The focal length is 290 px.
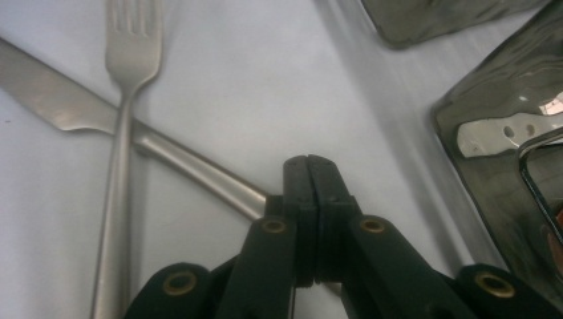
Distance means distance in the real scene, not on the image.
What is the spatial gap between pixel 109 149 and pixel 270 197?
83 millimetres

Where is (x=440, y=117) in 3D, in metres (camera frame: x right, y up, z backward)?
(0.070, 0.019, -0.127)

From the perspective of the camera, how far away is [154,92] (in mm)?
133

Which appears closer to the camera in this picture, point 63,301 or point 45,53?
point 63,301

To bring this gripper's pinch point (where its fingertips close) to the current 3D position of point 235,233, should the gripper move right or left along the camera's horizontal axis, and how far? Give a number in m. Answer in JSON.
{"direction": "left", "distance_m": 0.027}

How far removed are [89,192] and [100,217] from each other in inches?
0.47

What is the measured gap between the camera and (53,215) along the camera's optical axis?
11.7 cm

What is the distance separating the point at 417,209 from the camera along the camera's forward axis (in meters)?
0.123

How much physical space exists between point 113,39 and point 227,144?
3.09 inches

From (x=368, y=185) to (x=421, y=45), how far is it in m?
0.078

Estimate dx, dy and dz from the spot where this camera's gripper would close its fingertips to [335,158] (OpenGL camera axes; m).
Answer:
(0.015, 0.007, -0.016)

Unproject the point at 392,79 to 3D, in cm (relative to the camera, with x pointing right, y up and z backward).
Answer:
(5.4, 3.9, -14.0)

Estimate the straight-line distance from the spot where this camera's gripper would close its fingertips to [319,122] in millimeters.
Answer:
32

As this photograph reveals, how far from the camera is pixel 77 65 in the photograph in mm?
135

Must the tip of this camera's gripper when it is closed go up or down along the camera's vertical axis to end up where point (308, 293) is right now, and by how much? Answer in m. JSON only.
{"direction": "down", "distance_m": 0.042}

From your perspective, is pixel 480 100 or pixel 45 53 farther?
pixel 45 53

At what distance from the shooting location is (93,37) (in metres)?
0.139

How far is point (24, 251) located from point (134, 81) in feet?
0.270

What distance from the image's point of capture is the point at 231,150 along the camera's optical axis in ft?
0.417

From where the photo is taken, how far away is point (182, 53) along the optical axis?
5.47 inches

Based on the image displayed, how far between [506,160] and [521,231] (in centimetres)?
2.8

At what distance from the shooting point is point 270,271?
5.5cm

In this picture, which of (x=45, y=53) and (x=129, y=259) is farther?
(x=45, y=53)

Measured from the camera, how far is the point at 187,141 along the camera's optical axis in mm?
127

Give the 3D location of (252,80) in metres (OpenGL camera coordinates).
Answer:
(-0.013, 0.037, -0.137)
